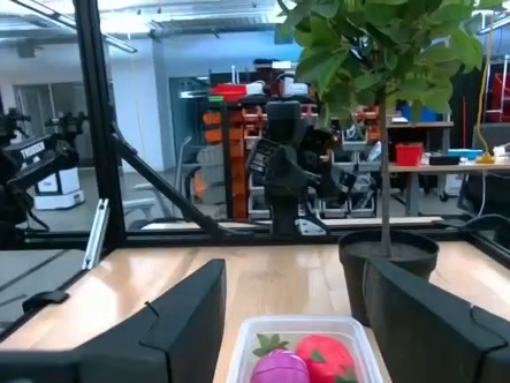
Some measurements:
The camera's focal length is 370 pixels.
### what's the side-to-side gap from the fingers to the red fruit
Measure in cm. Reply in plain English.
It comes to 5.0 cm to the right.

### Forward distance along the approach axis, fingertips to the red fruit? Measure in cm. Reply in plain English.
That'd be 18.5 cm.

